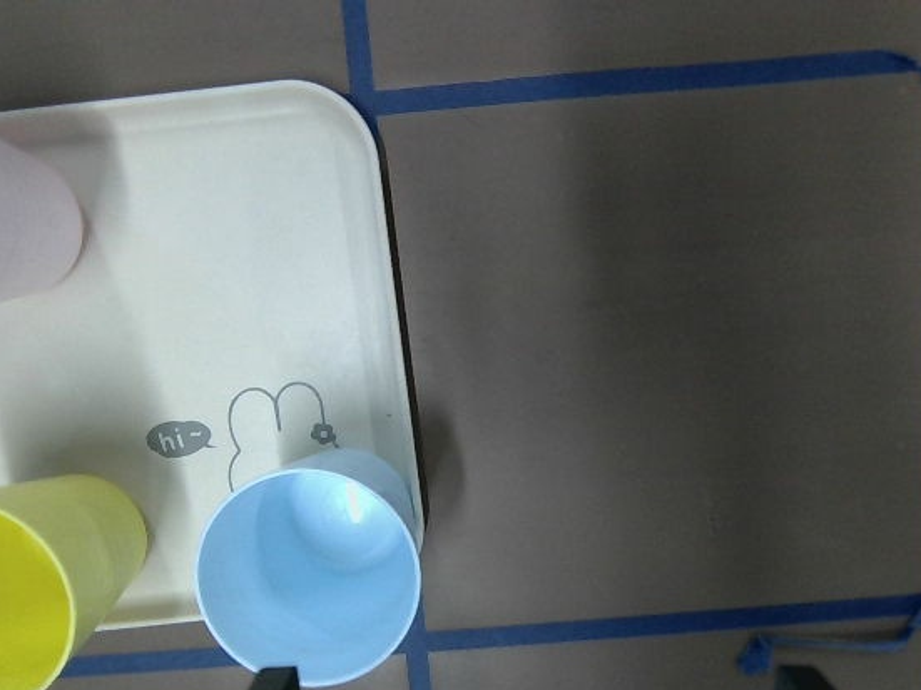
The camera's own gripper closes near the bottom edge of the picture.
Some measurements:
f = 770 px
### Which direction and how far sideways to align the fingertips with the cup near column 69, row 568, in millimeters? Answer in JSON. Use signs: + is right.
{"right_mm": -153}

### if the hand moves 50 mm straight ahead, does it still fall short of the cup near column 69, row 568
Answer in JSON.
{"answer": true}

